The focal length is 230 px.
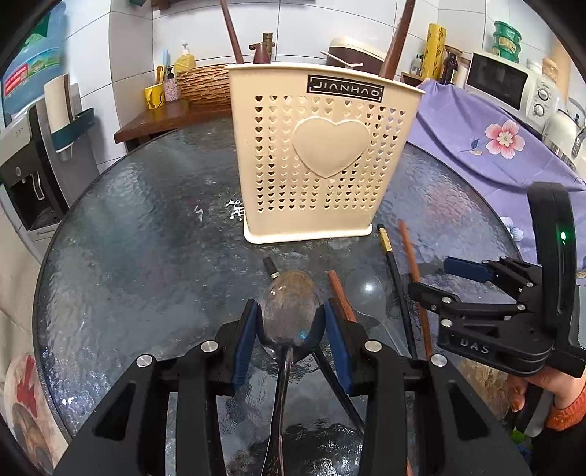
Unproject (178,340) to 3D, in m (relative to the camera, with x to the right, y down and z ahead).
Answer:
(-0.087, 0.072, 0.145)

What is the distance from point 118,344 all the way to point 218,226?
15.7cm

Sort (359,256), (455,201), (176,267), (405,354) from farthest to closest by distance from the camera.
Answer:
(455,201), (359,256), (176,267), (405,354)

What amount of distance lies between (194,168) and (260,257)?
21.0cm

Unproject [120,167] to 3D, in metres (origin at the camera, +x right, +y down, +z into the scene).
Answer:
(-0.337, -0.154, 0.325)

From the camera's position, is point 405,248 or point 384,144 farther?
point 405,248

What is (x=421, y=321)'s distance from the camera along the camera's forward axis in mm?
167

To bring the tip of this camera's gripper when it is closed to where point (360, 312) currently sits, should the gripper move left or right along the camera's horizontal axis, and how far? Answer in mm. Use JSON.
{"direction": "right", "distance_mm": 56}

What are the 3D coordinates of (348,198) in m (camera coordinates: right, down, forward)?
(0.050, -0.042, 0.193)

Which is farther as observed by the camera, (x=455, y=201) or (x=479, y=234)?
(x=455, y=201)

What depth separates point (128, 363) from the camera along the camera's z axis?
0.404 ft

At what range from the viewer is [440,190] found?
32.7 centimetres

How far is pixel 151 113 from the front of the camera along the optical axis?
0.622 m

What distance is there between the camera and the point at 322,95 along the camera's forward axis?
0.117 m

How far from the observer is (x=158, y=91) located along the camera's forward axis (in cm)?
64.7

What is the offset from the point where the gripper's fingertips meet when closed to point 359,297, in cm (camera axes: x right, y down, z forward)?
(5.8, 0.9, 5.2)

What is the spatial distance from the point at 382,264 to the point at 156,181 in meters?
0.326

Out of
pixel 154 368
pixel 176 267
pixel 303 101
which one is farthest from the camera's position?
pixel 176 267

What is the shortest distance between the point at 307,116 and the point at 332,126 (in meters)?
0.019

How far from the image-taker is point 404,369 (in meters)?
0.067

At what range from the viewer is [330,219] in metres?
0.208

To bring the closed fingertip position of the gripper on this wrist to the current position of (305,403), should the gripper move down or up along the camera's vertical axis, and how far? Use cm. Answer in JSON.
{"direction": "down", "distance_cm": 7.0}

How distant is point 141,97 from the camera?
0.621m

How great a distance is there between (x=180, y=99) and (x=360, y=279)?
1.009 meters

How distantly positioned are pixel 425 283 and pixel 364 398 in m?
0.128

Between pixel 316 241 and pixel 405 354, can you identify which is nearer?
pixel 405 354

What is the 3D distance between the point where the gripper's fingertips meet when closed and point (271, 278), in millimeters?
56
